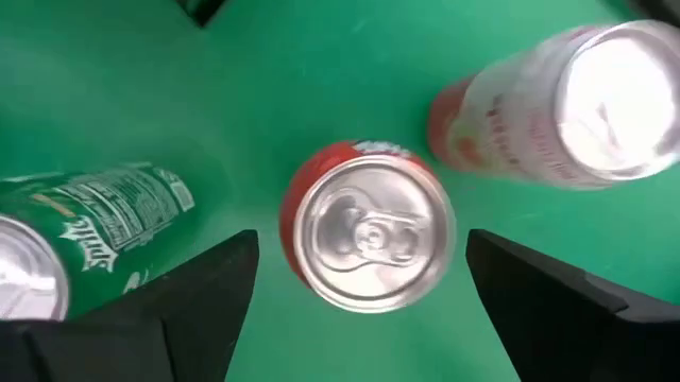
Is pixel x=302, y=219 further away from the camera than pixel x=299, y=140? no
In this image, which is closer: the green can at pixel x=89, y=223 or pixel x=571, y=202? the green can at pixel x=89, y=223
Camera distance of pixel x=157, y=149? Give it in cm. around 22.1 centimetres
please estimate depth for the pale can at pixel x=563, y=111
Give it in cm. around 11.9 centimetres
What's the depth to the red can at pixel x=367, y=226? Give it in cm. around 11.5 centimetres
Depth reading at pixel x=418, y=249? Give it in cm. around 11.7 centimetres
